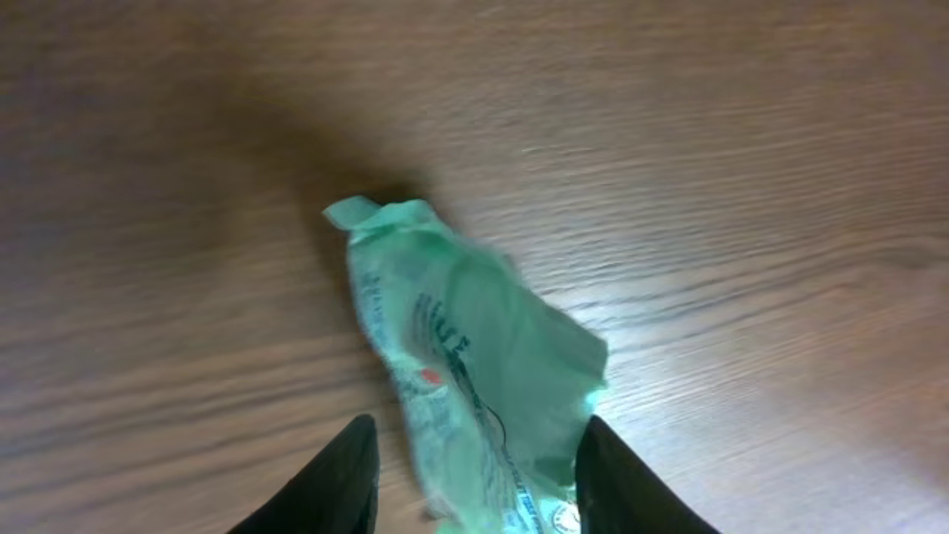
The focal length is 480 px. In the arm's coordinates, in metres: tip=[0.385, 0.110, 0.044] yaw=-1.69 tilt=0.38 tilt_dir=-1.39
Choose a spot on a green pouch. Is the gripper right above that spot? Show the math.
Green pouch: at (496, 364)
Spot straight below the gripper: (469, 442)
Offset right in the image ≈ 0.007 m
Offset up in the image ≈ 0.014 m
Image right, in the arm's axes = (cos(yaw), sin(yaw)) = (cos(-1.69), sin(-1.69)) = (-0.119, -0.993)
Image up, in the arm's axes = (-sin(yaw), cos(yaw)) = (0.993, -0.119)
Move = offset right × image right + offset up × image up = 0.007 × (-0.119, -0.993) + 0.014 × (0.993, -0.119) = (0.013, -0.009) m
Goal = tip + move = (0.385, 0.110) + (0.013, -0.009) = (0.398, 0.101) m
Distance to move = √(0.013² + (-0.009)²) = 0.016 m
Lined up (within 0.02 m)? 0.016 < 0.02, so yes
